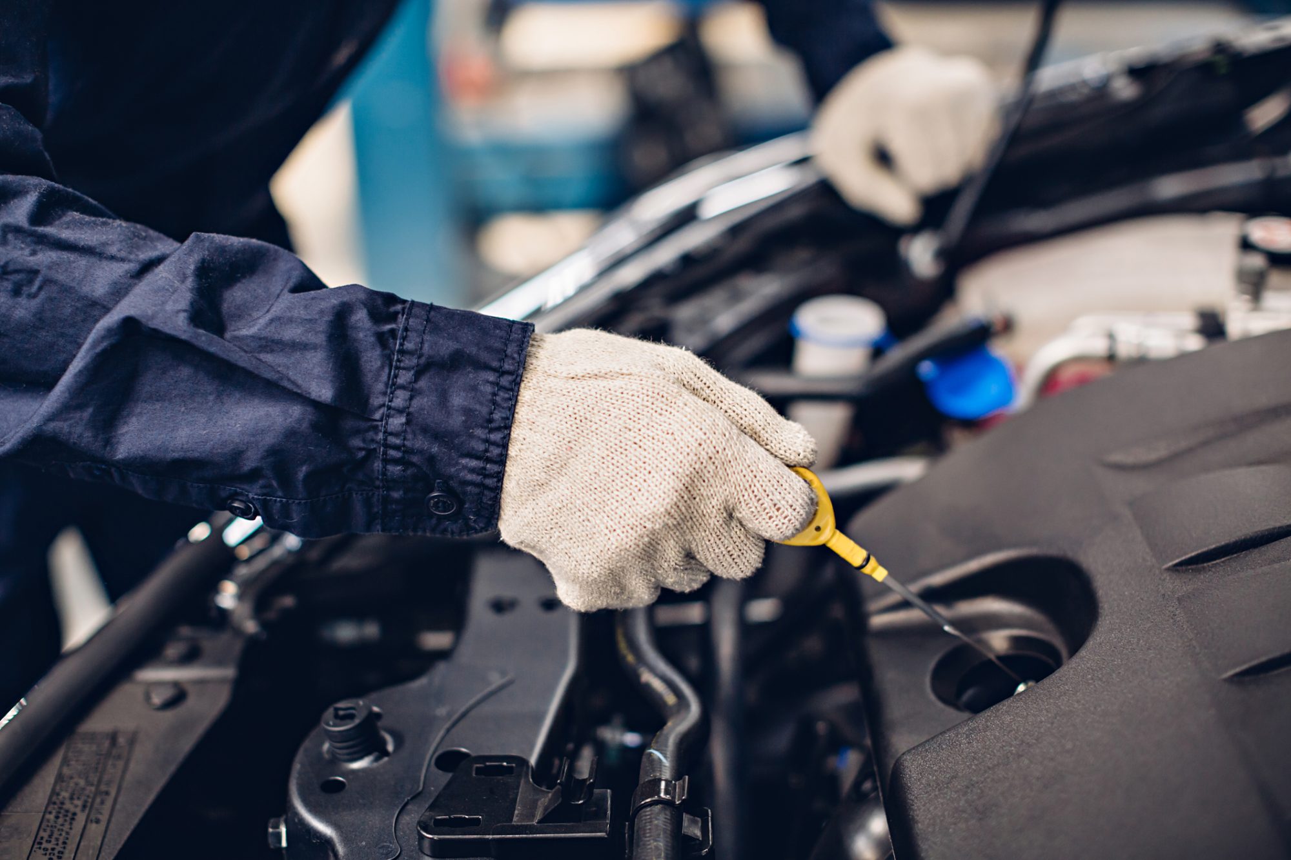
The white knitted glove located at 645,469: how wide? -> Width-wise, the white knitted glove located at 645,469 comes in at 11.1 cm.
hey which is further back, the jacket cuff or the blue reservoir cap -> Ranking the jacket cuff and the blue reservoir cap by depth, the farther comes out as the blue reservoir cap.
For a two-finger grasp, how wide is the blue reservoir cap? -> Width-wise, the blue reservoir cap comes in at 5.8 cm.
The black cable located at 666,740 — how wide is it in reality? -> The physical width of the black cable located at 666,740 comes out to 1.8 cm.
